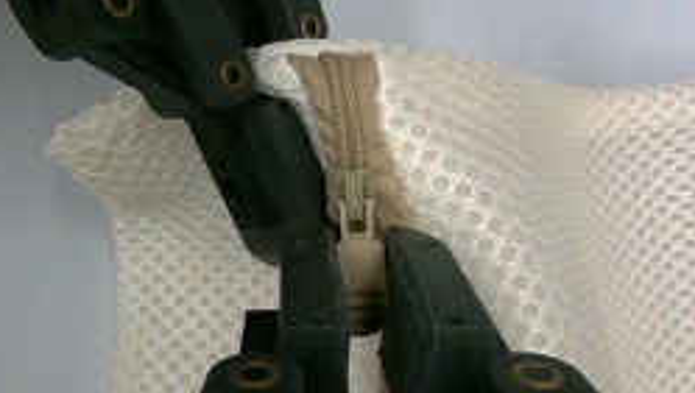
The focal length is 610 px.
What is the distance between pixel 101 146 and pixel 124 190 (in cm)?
1.5

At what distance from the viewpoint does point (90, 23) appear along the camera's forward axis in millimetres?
94

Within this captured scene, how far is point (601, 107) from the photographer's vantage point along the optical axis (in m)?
0.177

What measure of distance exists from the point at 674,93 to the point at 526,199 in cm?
7.9

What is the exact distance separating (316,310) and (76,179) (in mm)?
108

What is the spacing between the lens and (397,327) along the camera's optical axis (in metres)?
0.086

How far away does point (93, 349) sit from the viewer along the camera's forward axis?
0.485 feet

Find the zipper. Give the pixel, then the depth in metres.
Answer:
(344,96), 0.099 metres

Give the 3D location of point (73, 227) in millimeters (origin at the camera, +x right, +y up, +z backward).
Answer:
(-72, -8, -155)

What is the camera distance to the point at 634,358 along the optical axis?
0.163 m

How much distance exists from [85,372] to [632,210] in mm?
150

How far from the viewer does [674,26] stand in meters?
0.202

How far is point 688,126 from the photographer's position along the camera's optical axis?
169 mm

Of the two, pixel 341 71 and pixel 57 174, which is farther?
pixel 57 174

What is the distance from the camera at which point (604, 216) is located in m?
0.171

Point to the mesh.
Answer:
(662,268)

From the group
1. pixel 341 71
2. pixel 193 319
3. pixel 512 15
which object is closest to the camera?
pixel 341 71

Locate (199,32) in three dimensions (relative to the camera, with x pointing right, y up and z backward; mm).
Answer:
(-26, 28, -105)

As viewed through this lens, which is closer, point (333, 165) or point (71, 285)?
point (333, 165)
